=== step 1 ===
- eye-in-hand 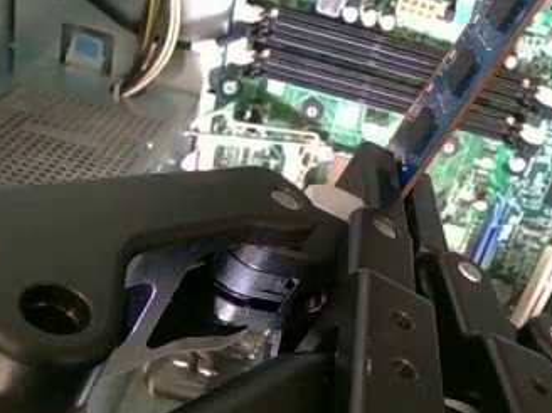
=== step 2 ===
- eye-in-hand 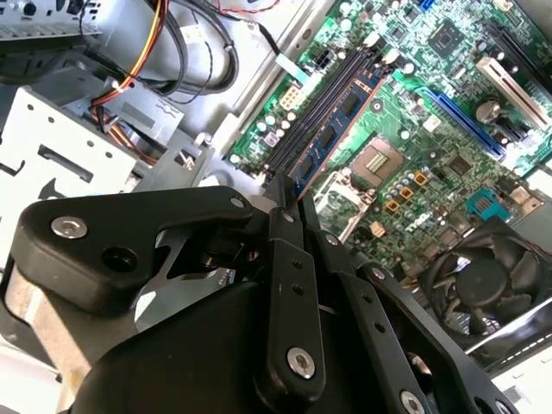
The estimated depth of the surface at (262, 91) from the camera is 307 mm.
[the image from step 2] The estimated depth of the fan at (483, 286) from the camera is 272 mm.
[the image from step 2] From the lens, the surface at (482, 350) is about 259 mm away.
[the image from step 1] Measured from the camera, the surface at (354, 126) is 350 mm away.
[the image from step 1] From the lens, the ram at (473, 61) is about 137 mm away.
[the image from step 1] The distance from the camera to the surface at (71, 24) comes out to 354 mm.
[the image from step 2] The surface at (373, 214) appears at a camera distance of 357 mm.
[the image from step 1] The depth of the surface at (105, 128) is 311 mm.
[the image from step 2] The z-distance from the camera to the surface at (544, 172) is 321 mm.
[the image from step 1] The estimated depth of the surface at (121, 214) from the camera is 90 mm.
